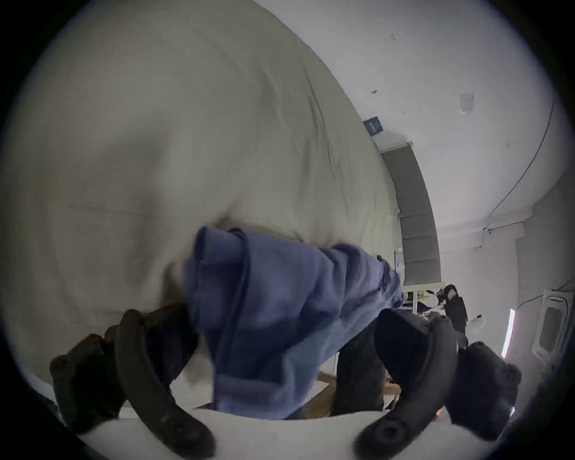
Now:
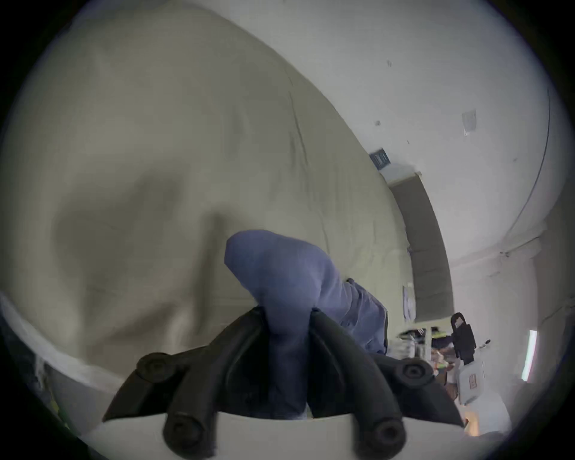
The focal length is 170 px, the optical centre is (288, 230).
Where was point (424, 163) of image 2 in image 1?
[418, 135]
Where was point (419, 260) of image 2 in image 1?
[408, 226]
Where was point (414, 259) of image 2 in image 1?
[403, 225]
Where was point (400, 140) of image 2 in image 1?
[398, 107]
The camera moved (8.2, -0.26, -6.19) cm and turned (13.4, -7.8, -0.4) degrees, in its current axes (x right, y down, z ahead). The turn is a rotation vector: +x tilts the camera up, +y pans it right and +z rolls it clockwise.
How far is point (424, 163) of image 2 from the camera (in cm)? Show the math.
Same point in image 1: (418, 135)
Lens distortion: too large to triangulate
Depth ≈ 106.3 cm
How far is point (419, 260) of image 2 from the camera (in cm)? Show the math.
Same point in image 1: (408, 226)
Lens distortion: too large to triangulate
Depth ≈ 94.4 cm
